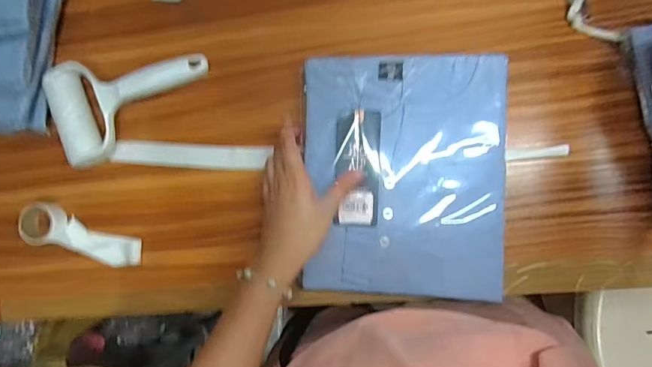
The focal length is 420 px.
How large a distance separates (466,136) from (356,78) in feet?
0.420

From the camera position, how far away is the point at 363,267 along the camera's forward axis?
43.9cm

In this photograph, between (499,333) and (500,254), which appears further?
(500,254)

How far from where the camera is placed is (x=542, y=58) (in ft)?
1.540

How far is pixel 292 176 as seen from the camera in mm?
401

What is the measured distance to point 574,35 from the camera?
45.1 cm

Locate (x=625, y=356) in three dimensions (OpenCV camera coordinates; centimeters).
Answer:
(62.6, 36.2, 90.4)

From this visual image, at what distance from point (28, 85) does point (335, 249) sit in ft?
1.274

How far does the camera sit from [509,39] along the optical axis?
478mm

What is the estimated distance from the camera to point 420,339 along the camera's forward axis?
345 mm

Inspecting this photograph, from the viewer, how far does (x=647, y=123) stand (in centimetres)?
42.7

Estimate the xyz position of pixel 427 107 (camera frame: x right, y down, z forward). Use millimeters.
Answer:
(104, -78, 437)

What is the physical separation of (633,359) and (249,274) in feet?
3.028

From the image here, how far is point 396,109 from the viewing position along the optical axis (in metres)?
0.436

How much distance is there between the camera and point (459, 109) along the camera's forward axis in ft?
1.424

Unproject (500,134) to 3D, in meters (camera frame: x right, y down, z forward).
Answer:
(0.179, -0.050, 0.439)

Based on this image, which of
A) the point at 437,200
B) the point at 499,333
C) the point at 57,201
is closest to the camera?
the point at 499,333

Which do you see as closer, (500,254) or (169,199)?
(500,254)

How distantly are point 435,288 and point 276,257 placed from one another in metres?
0.172

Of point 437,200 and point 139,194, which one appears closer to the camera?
point 437,200

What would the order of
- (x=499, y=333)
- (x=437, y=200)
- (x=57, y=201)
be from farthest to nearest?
(x=57, y=201) → (x=437, y=200) → (x=499, y=333)

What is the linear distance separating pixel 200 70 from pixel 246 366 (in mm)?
324

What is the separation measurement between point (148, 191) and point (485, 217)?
39.8 cm
